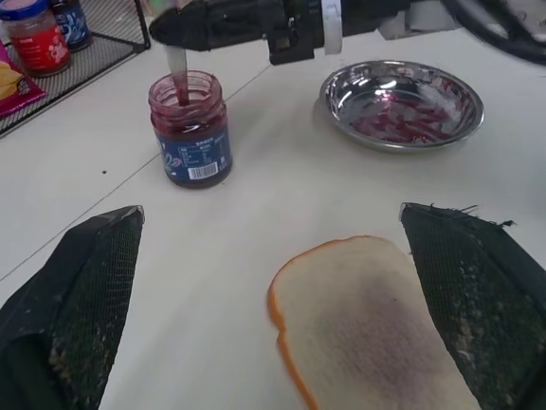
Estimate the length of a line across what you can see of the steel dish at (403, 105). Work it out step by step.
Actual size ≈ 13.5 cm
Endpoints: (323, 100), (484, 111)
Size in the image = √((484 - 323)² + (111 - 100)²) = 161 px
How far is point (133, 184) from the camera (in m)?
0.329
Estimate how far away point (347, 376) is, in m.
0.199
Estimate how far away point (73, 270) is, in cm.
6.4
